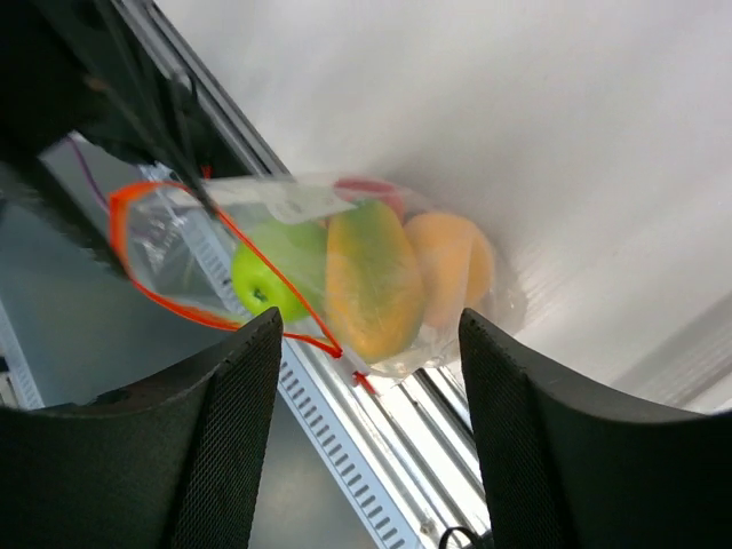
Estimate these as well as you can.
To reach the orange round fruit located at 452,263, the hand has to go right.
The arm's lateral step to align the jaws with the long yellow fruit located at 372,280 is 0.002 m right.
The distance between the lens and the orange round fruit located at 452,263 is 0.346 m.
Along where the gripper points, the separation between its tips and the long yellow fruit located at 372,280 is 0.109 m.
